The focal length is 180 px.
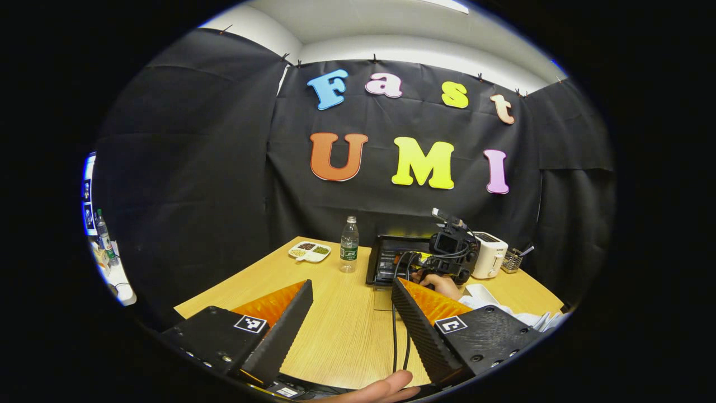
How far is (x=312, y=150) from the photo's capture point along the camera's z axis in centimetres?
88.8

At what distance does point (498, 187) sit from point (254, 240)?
1.367m

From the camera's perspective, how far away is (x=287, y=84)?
805 millimetres

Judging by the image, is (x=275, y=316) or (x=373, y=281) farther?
(x=373, y=281)

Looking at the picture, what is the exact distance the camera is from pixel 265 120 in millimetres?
756

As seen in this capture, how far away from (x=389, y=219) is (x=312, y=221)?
396 mm

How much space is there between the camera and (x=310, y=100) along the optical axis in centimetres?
86.0

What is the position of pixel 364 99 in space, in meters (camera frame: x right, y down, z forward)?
(0.049, -0.671, 0.846)

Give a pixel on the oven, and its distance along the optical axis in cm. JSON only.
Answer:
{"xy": [392, 260], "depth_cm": 46.9}

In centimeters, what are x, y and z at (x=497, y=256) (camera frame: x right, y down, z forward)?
(47.0, 19.3, 43.3)

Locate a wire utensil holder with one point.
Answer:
[512,260]

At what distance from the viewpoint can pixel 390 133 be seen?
0.860 meters

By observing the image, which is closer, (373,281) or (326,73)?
(373,281)

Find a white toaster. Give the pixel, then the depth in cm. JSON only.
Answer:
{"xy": [489, 256], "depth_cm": 44.9}

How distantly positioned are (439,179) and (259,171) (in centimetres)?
92.9

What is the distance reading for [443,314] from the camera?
3.04 inches

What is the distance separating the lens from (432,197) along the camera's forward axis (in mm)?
847

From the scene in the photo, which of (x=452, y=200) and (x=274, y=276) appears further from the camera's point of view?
(x=452, y=200)

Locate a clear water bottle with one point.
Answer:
(349, 244)

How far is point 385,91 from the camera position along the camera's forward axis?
0.834 meters

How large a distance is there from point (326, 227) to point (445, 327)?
875 mm
